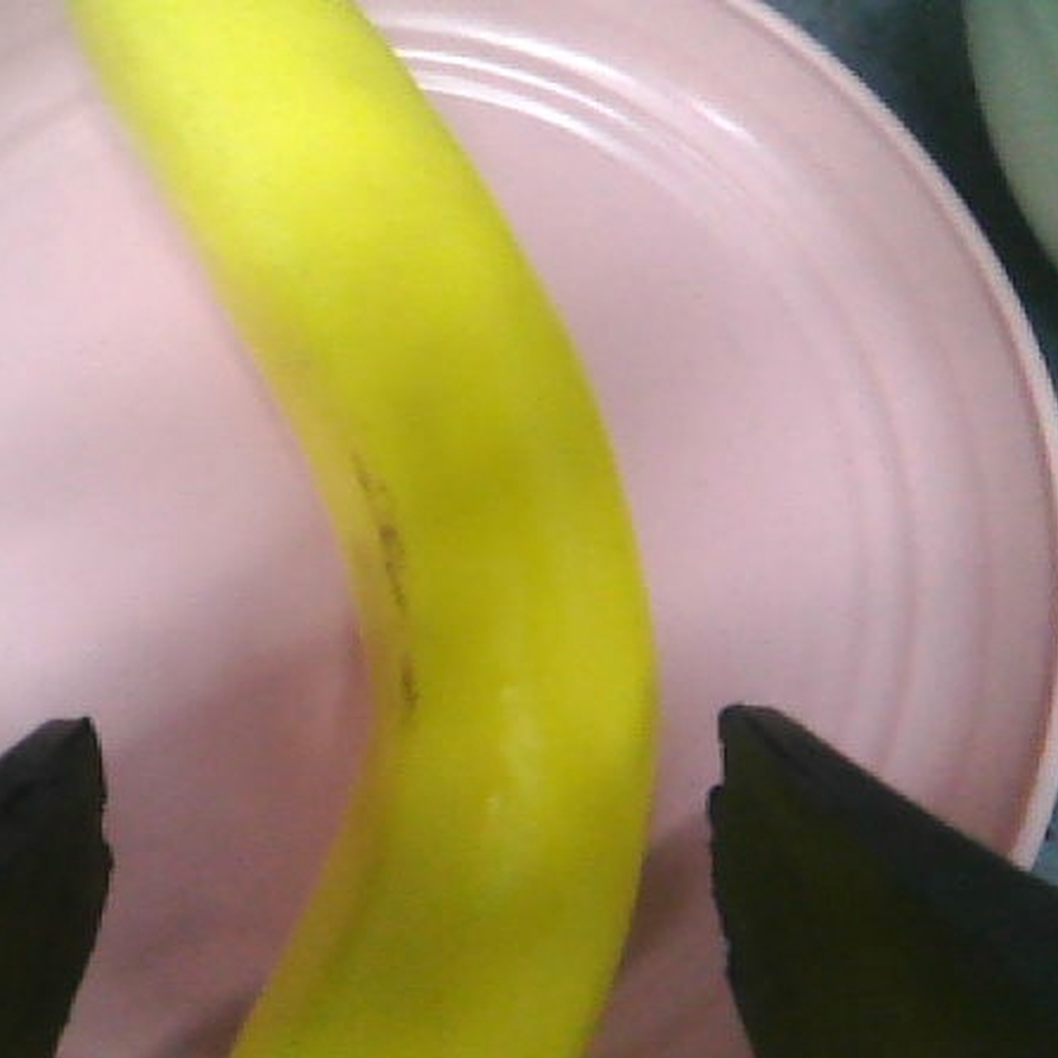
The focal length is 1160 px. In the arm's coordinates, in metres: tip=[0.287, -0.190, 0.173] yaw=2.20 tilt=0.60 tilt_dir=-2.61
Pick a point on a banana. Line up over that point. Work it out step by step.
Banana: pixel (434, 995)
Going straight down, the gripper lands at: (390, 847)
Offset right in the picture: about 0.005 m
Offset up in the picture: about -0.015 m
Picture right, in the arm's axes = (cos(yaw), sin(yaw)) = (cos(2.20), sin(2.20)) = (-0.589, 0.808)
Picture up, in the arm's axes = (-sin(yaw), cos(yaw)) = (-0.808, -0.589)
Move = offset right * picture right + offset up * picture up = 0.005 * (-0.589, 0.808) + (-0.015) * (-0.808, -0.589) = (0.009, 0.013) m
Goal = tip + move = (0.287, -0.190) + (0.009, 0.013) = (0.296, -0.177) m
Distance to move = sqrt(0.009^2 + 0.013^2) = 0.016 m
Lined up already (within 0.02 m)? 0.016 < 0.02, so yes
